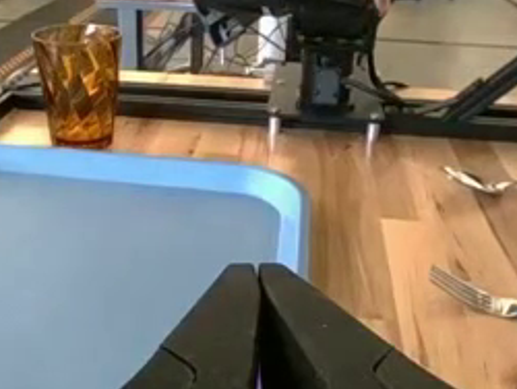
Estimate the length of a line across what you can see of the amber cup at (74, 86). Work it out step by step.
Real span ~ 7.4 cm
Endpoints: (44, 86), (116, 86)
Apparent span = 116 - 44 = 72 px
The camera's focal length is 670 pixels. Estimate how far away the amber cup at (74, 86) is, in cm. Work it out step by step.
Depth = focal length * real span / apparent span = 670 * 7.4 / 72 = 68.9 cm
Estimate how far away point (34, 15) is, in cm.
507.3
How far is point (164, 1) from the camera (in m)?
1.76
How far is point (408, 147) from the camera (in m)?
0.71
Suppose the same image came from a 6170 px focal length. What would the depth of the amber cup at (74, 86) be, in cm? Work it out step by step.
Depth = focal length * real span / apparent span = 6170 * 7.4 / 72 = 634.1 cm
